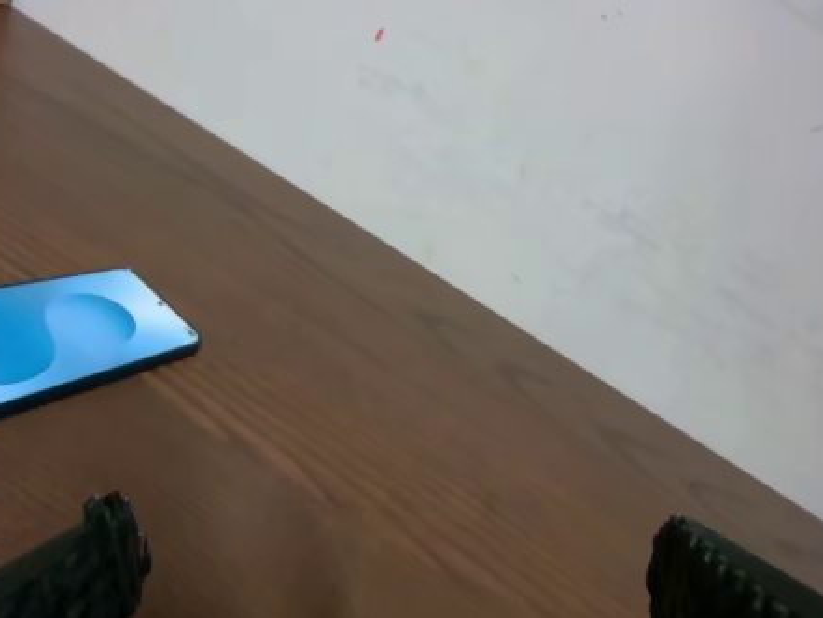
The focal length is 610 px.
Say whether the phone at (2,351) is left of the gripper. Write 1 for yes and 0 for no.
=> 1
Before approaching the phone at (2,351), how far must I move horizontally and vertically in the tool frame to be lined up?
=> 18.5 cm left; 5.9 cm down
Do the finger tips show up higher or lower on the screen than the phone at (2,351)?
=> lower
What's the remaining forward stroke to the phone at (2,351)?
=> 17.9 cm
